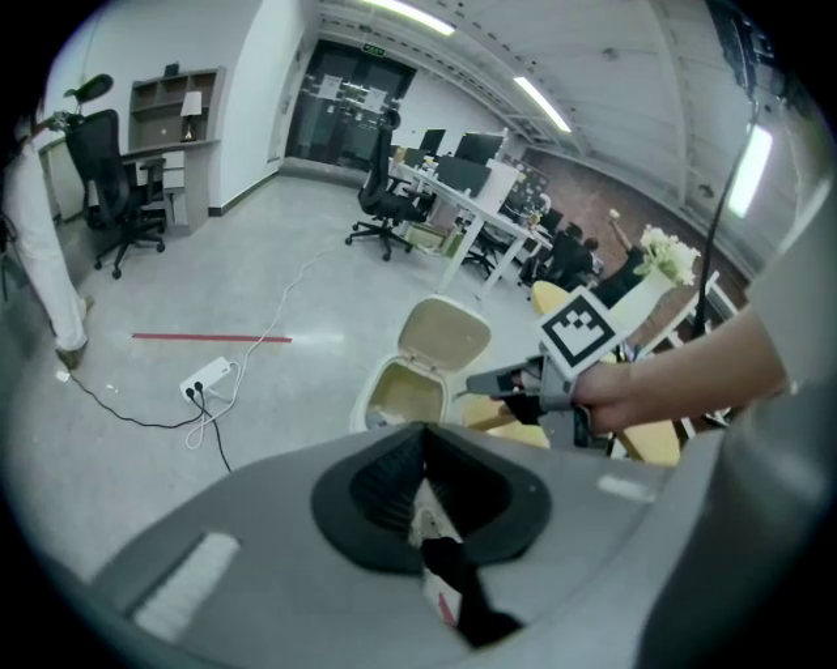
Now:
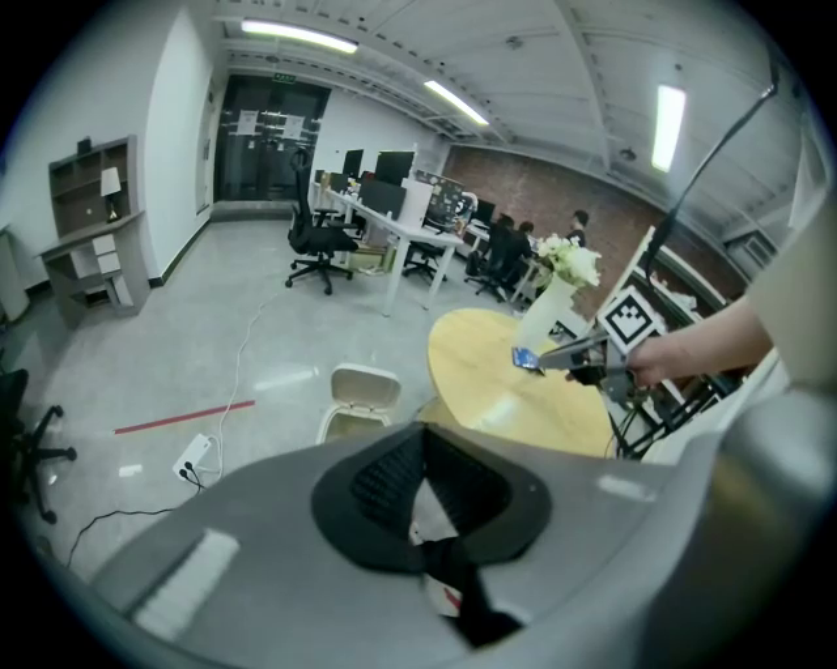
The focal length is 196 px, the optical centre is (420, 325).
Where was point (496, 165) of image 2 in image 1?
[569, 176]
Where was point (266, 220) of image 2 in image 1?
[332, 183]
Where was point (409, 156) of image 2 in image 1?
[498, 140]
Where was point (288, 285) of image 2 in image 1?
[347, 242]
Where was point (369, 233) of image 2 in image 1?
[436, 211]
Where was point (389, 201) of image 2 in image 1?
[469, 179]
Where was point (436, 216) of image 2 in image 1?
[514, 204]
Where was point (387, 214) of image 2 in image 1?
[465, 192]
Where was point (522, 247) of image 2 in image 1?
[584, 263]
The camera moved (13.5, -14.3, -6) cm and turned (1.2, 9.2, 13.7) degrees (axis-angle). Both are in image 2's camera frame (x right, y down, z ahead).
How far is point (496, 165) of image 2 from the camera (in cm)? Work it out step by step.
Same point in image 1: (569, 176)
Lens distortion: too large to triangulate
Depth ≈ 339.9 cm
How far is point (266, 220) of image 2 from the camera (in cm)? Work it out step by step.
Same point in image 1: (332, 183)
Lens distortion: too large to triangulate
Depth ≈ 279.7 cm
